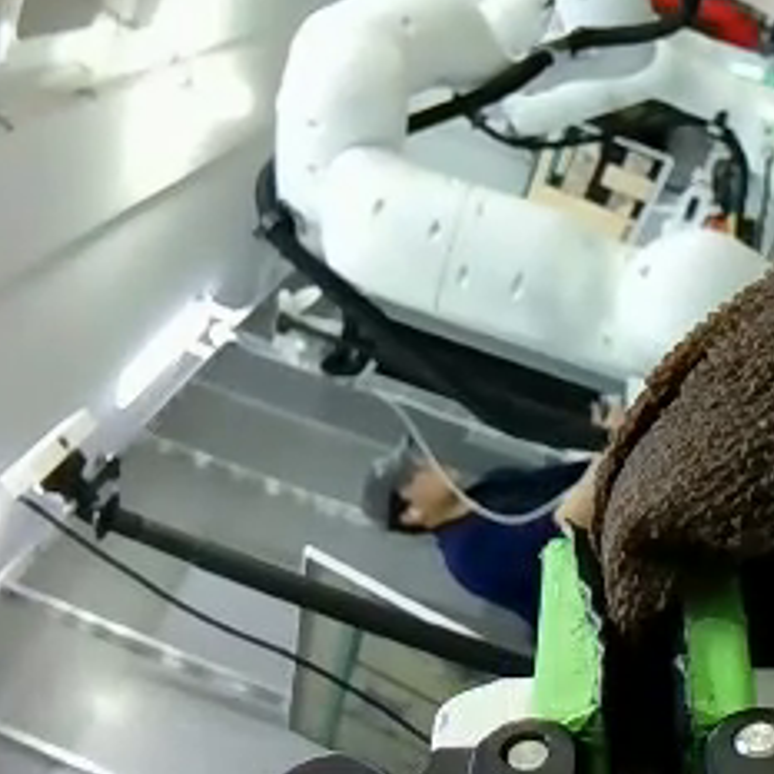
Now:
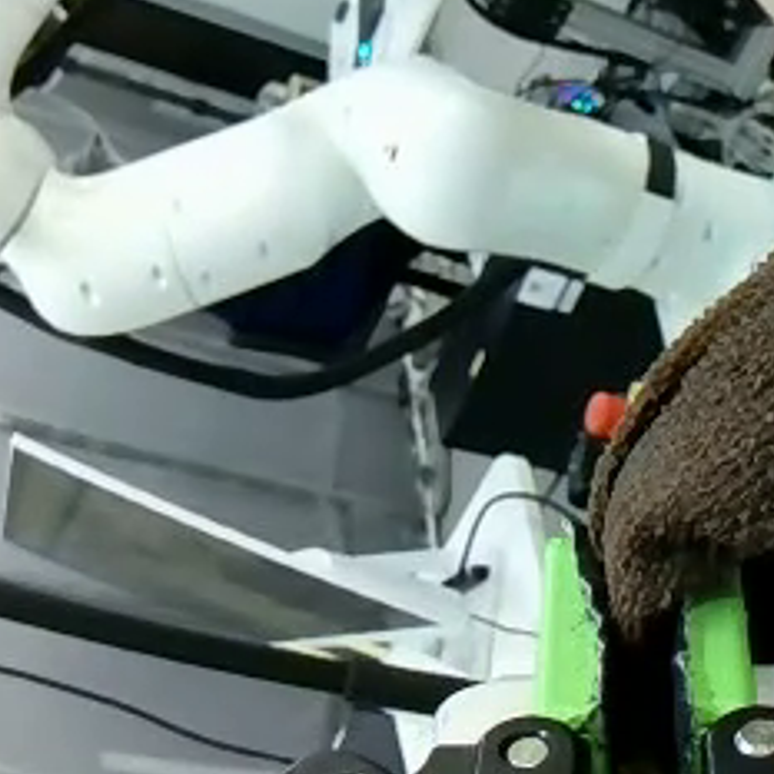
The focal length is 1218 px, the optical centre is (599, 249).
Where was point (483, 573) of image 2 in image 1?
hidden
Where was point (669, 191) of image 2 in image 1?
out of view
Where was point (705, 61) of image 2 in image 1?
out of view
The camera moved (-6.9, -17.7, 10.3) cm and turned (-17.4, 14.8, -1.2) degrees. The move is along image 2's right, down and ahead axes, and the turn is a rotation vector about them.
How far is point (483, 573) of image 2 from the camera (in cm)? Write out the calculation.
In image 1: hidden, so can't triangulate
Depth by eye ≈ 111.9 cm
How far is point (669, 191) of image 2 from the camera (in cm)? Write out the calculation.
In image 1: out of view, so can't triangulate
Depth by eye ≈ 86.8 cm
